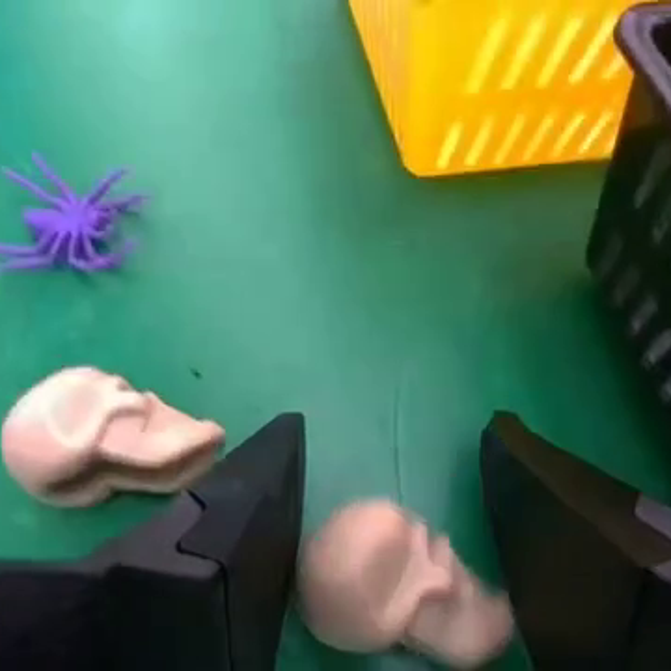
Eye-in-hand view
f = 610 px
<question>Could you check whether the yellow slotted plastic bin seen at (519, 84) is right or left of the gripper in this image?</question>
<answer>right</answer>
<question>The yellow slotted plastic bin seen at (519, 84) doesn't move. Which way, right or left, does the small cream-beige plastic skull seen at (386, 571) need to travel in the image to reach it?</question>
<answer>right</answer>
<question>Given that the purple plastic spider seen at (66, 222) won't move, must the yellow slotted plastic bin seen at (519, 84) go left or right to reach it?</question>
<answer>left</answer>
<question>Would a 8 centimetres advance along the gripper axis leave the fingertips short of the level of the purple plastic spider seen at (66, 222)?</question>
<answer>nope</answer>
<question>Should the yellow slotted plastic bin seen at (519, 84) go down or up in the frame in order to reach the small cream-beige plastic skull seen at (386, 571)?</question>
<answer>down</answer>
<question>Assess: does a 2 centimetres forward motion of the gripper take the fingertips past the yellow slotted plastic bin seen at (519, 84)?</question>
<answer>nope</answer>
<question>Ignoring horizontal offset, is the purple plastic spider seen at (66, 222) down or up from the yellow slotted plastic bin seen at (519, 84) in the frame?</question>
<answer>down</answer>
